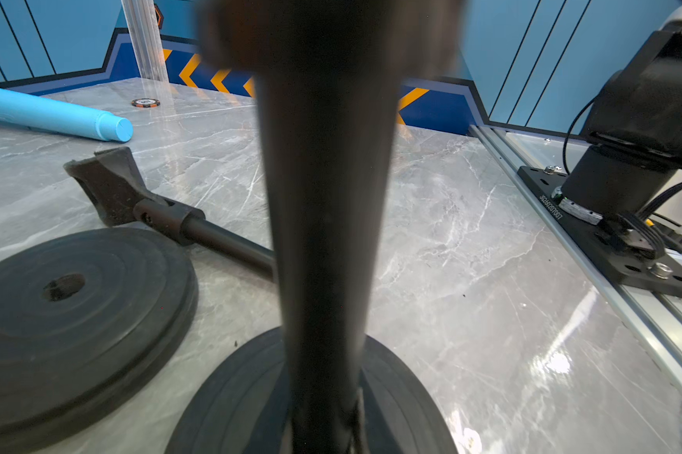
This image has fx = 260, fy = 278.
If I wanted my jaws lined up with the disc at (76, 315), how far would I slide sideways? The sideways correction needed to align the end effector with the disc at (76, 315) is 113 millimeters left.
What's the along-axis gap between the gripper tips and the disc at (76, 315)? To be level with the disc at (76, 315), the gripper must still advance 25 millimeters.
